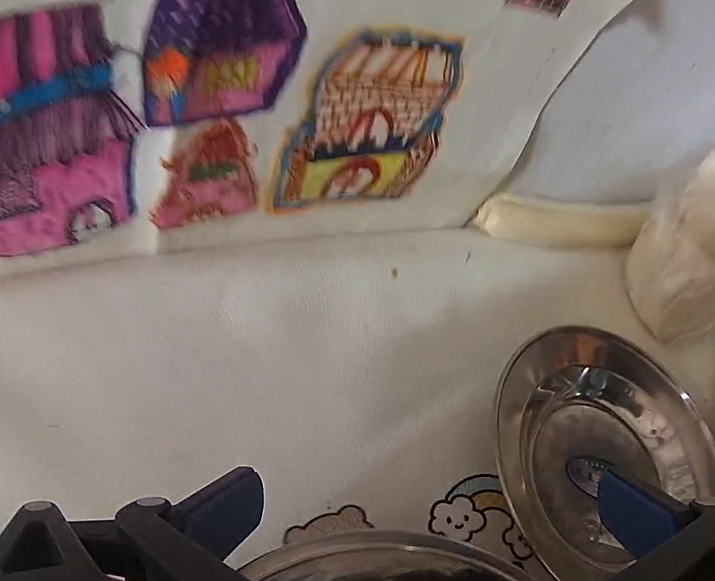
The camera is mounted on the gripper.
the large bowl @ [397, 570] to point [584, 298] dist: 227mm
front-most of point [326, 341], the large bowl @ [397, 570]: The large bowl @ [397, 570]
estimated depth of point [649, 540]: 93mm
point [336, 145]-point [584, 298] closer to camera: Point [336, 145]
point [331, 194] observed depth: 255mm
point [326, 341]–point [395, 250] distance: 71mm
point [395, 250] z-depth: 273mm
